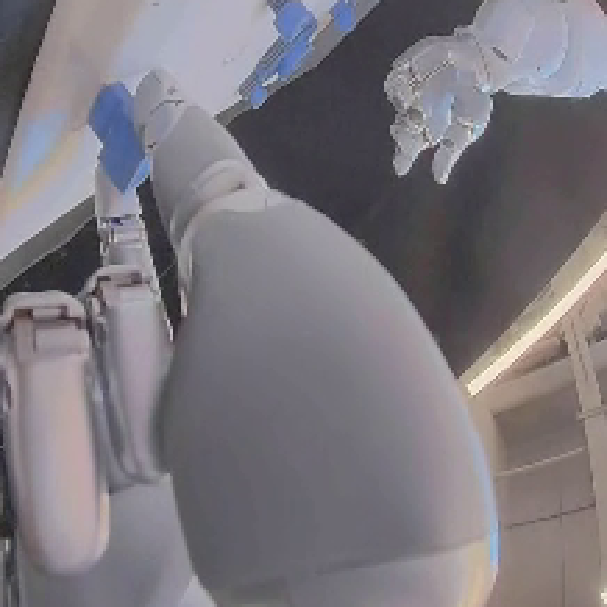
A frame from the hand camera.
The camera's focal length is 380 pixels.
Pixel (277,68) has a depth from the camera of 10 in.
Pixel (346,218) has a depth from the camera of 46 in.
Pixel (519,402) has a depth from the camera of 106 in.
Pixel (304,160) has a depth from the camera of 42 in.
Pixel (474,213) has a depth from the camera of 48 in.
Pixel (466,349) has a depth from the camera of 57 in.
